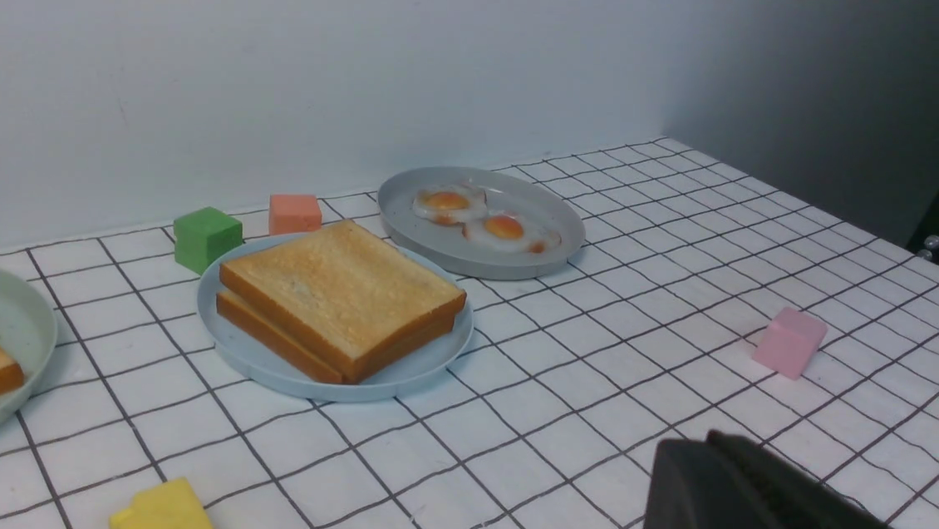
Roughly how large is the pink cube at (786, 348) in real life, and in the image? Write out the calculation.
Real size ≈ 4.7 cm
Endpoints: (775, 370), (804, 314)
Size in the image = √((804 − 775)² + (370 − 314)²) = 63 px
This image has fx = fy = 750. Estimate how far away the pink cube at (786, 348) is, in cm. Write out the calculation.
Depth = focal length × real size ÷ size in the image = 750 × 4.7 ÷ 63 = 56.0 cm
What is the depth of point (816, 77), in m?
1.132
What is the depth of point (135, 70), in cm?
53.4
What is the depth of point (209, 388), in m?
0.449
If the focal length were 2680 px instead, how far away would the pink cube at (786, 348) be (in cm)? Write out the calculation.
Depth = focal length × real size ÷ size in the image = 2680 × 4.7 ÷ 63 = 199.9 cm
